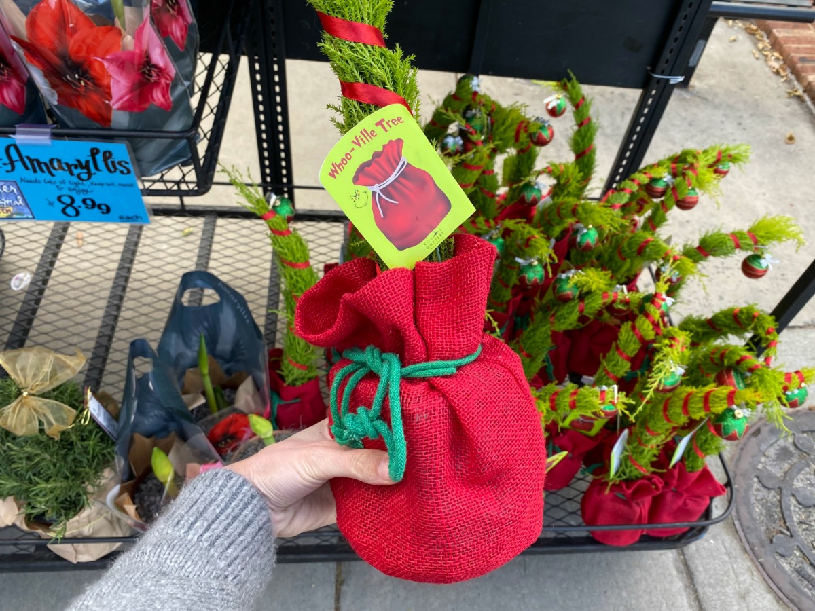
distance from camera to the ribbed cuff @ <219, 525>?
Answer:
23.8 in
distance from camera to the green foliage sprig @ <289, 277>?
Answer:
30.3 in
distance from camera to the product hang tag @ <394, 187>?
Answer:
20.2 in
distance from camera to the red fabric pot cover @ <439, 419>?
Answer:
20.9 in
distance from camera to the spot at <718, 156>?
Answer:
31.8 in
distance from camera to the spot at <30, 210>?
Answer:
26.4 in
